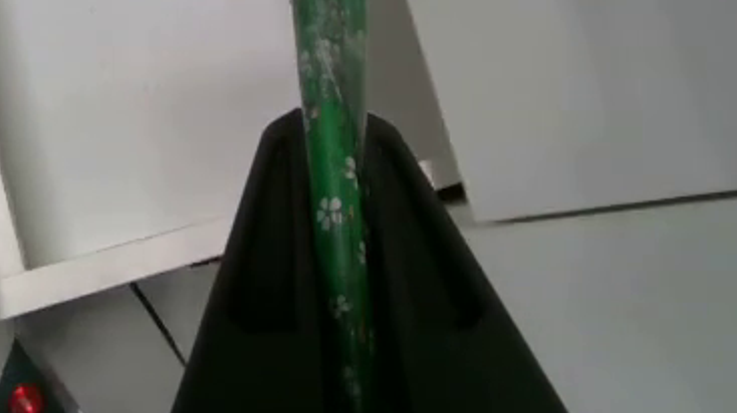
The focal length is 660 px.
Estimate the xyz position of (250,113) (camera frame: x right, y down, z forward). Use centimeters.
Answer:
(-9.0, -7.0, 47.7)

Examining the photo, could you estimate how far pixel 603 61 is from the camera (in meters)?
0.25

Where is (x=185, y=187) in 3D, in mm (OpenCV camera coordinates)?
(-132, -13, 454)

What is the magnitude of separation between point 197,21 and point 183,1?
0.72 inches

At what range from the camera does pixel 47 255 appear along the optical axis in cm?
41.3

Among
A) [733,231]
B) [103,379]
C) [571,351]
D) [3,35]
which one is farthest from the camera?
[103,379]

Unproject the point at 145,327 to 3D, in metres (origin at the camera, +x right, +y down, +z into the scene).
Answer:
(-0.201, 0.109, 0.573)

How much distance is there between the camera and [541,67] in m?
0.28

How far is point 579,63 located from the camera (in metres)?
0.26

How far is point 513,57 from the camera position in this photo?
0.944 feet

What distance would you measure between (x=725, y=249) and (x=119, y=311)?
1.569 feet

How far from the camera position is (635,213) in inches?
10.14

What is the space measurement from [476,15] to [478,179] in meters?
0.08

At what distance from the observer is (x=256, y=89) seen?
48.1cm

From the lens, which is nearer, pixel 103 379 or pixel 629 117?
pixel 629 117

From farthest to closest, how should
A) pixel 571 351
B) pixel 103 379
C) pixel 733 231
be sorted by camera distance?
pixel 103 379, pixel 571 351, pixel 733 231

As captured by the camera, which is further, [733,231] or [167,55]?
[167,55]

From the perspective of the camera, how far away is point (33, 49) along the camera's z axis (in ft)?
1.37

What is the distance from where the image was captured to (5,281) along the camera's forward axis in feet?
0.90

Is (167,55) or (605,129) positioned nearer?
(605,129)

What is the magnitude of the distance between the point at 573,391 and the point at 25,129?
14.26 inches

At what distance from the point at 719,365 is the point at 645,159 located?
74mm

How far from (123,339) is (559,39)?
45.4cm
